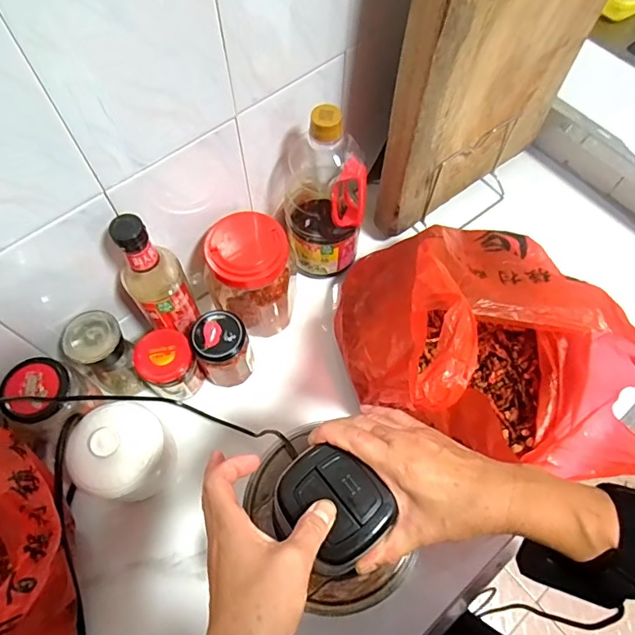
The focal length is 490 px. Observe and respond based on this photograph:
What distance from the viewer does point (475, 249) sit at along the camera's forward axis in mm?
611

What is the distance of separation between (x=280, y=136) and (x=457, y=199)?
0.389m

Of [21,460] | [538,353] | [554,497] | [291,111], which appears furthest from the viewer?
[538,353]

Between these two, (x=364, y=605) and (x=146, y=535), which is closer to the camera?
(x=364, y=605)

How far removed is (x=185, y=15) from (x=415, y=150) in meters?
0.293

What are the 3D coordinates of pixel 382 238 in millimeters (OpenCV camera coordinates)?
(100, -121, 748)

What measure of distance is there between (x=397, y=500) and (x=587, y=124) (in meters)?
0.683

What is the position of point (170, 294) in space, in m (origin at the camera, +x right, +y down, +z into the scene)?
(-0.164, -0.026, 0.545)

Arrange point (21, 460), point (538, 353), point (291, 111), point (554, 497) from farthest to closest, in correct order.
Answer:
point (538, 353) > point (291, 111) > point (21, 460) > point (554, 497)

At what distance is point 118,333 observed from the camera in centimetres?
54.8

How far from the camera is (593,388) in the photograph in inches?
21.71

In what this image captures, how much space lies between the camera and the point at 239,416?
61.5cm

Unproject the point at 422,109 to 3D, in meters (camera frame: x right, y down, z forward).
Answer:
(0.112, -0.221, 0.520)

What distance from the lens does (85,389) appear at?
570mm

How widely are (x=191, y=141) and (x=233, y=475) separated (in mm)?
320

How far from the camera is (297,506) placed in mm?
348

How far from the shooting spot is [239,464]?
36.0 centimetres

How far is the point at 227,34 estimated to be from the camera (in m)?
0.420

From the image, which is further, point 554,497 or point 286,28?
point 286,28

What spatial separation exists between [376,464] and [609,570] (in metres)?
0.159

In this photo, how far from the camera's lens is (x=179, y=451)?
0.599 m

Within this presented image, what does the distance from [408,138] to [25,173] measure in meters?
0.387

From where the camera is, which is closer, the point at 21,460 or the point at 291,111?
the point at 21,460
